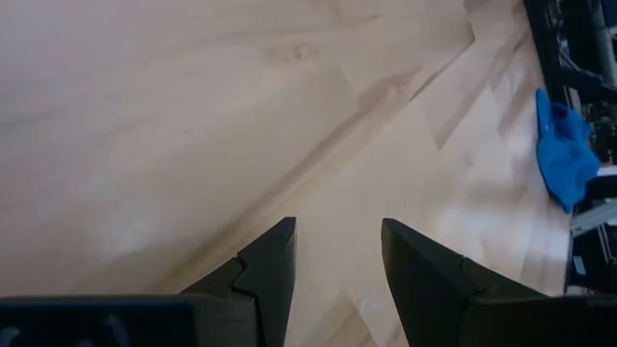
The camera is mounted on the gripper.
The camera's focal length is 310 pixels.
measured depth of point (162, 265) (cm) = 9
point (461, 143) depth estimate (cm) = 25
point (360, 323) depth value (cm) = 14
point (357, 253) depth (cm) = 15
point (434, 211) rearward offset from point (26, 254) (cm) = 13
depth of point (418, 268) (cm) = 8
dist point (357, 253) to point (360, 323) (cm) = 3
